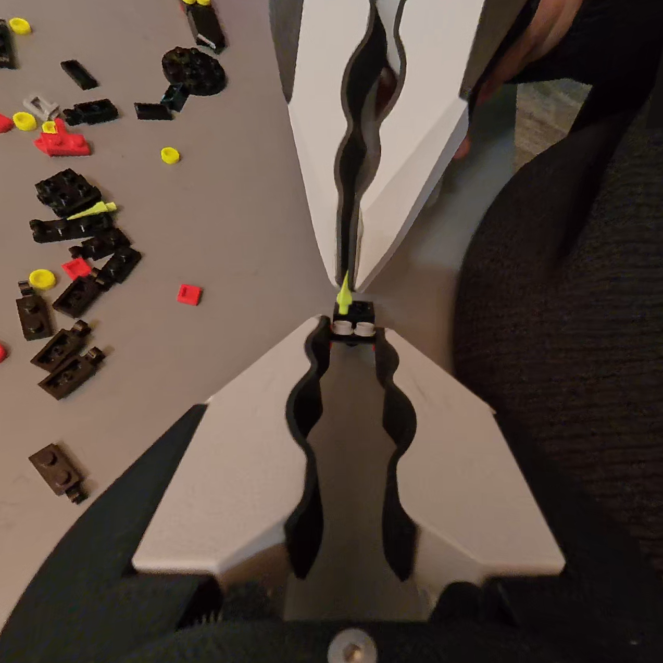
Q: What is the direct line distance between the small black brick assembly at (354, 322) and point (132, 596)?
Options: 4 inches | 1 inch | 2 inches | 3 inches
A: 4 inches
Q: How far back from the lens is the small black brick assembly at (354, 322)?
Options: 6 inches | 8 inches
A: 6 inches
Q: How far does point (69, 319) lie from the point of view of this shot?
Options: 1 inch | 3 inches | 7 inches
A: 7 inches
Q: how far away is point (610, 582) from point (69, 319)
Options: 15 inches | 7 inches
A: 7 inches
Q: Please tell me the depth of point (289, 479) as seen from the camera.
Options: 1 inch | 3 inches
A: 3 inches
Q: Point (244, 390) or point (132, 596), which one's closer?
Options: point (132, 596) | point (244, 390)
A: point (132, 596)
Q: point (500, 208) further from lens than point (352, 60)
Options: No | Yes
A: Yes
